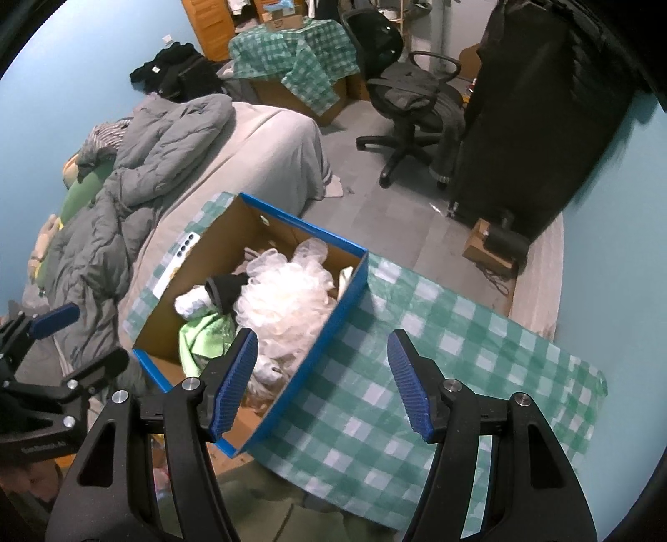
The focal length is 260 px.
Q1. In the actual world, the pouf seen at (283, 300) is how far from the surface at (442, 402)?
A1. About 9.2 in.

Q2. In the actual world, the surface at (266, 445) is how far from the cloth seen at (206, 340)?
A2. About 7.3 in.

Q3. In the actual world, the surface at (257, 60) is how far from the surface at (429, 153)?
A3. About 47.7 in.

Q4. In the actual world, the surface at (497, 328) is how far from the surface at (460, 309)?
A4. About 2.9 in.

Q5. Depth check: which is nearer the camera, the surface at (257, 60) or the cloth seen at (206, 340)?
A5. The cloth seen at (206, 340).

